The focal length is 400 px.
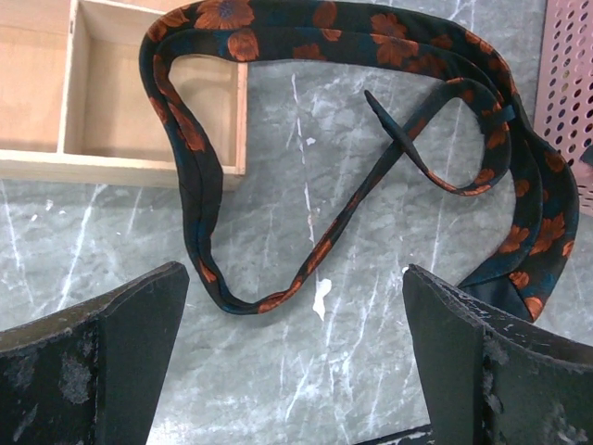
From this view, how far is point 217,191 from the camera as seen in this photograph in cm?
27.1

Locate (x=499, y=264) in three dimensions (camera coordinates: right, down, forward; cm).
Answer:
(18.5, 3.8, 35.7)

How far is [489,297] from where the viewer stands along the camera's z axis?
33.9 cm

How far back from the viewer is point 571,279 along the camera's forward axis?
407 millimetres

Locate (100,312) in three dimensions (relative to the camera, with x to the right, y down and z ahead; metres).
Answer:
(-0.046, 0.021, 0.095)

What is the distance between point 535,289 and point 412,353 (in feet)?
0.37

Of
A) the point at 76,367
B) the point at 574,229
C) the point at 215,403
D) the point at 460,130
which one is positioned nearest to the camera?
the point at 76,367

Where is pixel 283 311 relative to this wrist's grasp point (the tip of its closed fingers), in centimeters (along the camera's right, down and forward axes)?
(-0.9, 5.2, 17.0)

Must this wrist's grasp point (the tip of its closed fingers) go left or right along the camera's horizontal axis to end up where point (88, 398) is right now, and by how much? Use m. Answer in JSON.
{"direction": "left", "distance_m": 0.043}

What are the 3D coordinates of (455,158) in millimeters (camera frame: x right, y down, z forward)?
(157, -64, 389)

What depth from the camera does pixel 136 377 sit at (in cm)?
11.0

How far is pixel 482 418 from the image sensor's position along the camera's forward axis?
0.264 feet

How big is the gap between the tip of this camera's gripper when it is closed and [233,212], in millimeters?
180

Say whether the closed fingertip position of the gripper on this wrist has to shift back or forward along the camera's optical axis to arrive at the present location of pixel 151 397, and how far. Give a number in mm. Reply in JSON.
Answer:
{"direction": "back", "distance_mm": 30}

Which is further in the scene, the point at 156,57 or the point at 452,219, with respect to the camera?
the point at 452,219

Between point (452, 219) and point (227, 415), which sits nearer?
point (227, 415)

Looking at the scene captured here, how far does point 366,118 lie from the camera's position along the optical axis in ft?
1.21

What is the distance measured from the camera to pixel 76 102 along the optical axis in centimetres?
27.3

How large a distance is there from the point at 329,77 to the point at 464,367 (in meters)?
0.32

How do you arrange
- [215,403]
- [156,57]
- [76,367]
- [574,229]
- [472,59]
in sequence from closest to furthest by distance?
[76,367], [156,57], [215,403], [574,229], [472,59]

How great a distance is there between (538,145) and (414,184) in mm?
120

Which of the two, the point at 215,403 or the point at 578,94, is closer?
the point at 215,403

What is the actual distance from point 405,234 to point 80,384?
12.35 inches

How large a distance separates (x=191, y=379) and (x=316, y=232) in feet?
0.49

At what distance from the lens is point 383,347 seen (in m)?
0.34

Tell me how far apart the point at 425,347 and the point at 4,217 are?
0.948ft

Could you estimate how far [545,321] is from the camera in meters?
0.39
